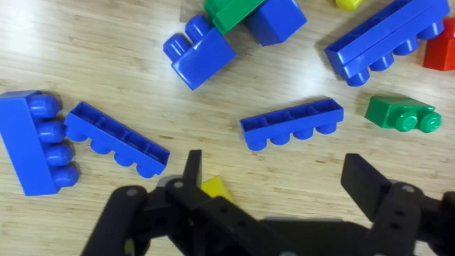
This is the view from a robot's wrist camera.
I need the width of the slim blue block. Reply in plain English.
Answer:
roughly 41 millimeters
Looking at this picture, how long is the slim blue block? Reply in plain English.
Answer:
About 127 millimeters, I think.
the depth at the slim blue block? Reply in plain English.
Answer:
That's 323 millimeters.
